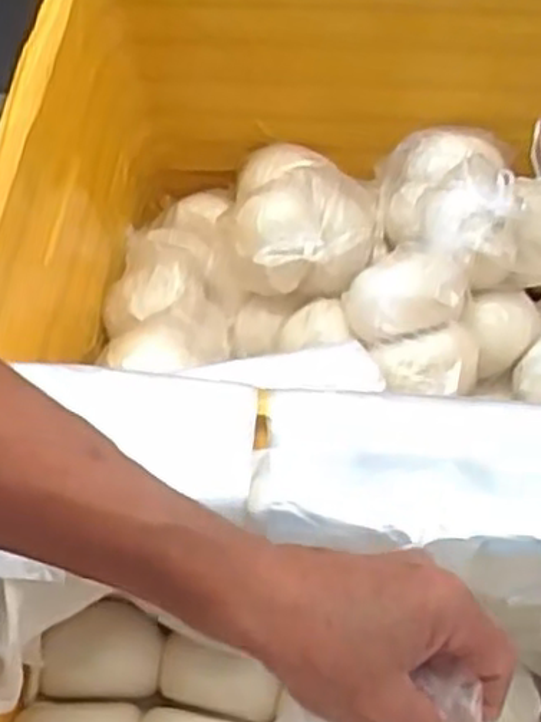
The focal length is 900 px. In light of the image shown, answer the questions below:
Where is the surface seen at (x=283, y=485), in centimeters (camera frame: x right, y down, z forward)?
(0.7, 6.8, 48.8)

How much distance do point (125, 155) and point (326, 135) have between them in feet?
0.63

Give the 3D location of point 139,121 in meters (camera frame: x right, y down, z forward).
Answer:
(-0.125, -0.229, 0.879)

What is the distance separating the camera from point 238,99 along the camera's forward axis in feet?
2.78

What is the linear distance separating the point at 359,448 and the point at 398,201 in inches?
15.17

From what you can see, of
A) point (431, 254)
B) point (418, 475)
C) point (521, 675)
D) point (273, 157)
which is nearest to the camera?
point (418, 475)

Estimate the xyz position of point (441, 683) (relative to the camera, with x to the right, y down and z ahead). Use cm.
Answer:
(6.6, 12.4, 34.2)

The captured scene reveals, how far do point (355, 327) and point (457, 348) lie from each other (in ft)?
0.27

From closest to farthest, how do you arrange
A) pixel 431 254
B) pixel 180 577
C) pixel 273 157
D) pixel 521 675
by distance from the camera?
pixel 180 577
pixel 521 675
pixel 431 254
pixel 273 157

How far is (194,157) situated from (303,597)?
2.167 ft

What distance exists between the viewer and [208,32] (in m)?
0.79

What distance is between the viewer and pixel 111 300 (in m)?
0.79

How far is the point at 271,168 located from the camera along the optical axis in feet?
2.67

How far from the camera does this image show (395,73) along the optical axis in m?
0.80

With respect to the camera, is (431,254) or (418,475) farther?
(431,254)

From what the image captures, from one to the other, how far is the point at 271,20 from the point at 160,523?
22.58 inches

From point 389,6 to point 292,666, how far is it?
0.59 m

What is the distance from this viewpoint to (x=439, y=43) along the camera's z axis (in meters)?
0.77

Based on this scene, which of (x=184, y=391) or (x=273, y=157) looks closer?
(x=184, y=391)

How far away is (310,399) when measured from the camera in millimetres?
524

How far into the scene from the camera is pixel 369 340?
2.345 ft

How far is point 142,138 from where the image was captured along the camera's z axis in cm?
89.4

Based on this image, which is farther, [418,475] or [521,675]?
[521,675]
